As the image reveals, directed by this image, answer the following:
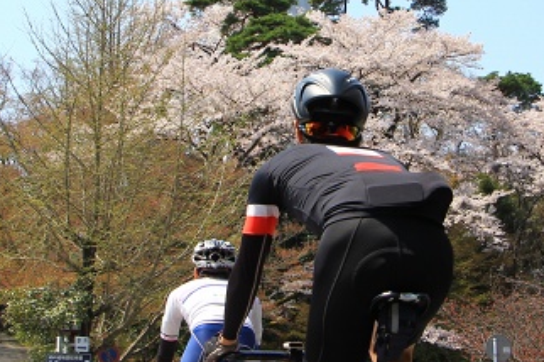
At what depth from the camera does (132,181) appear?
23.2 m

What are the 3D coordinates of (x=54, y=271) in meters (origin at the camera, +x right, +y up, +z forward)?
(-4.29, -1.78, 23.25)

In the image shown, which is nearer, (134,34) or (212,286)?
(212,286)

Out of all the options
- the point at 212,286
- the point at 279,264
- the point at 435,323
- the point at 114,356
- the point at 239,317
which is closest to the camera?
the point at 239,317

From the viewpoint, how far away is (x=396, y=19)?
37599 mm

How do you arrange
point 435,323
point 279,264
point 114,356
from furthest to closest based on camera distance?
1. point 435,323
2. point 279,264
3. point 114,356

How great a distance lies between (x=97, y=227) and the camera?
74.9 ft

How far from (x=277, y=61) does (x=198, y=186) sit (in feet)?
33.8

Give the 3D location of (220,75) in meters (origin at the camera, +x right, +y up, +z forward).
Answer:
(-1.48, 3.04, 33.36)

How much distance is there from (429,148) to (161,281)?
1416cm

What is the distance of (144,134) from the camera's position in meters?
23.8

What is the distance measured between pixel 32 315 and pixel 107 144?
3745 millimetres

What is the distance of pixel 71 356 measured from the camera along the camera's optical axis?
20.0 m

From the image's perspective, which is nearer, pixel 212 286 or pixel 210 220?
pixel 212 286

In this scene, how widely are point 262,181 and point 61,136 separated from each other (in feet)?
65.6

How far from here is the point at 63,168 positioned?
23.3 metres

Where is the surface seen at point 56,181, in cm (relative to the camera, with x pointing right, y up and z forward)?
(-425, -1, 2311)

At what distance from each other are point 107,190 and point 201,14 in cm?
1823

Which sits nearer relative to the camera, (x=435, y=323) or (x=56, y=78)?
(x=56, y=78)

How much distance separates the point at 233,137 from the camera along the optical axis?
3095cm

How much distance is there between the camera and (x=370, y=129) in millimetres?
34338

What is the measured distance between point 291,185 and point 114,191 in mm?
19725

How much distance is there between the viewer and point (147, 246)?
22.7 m
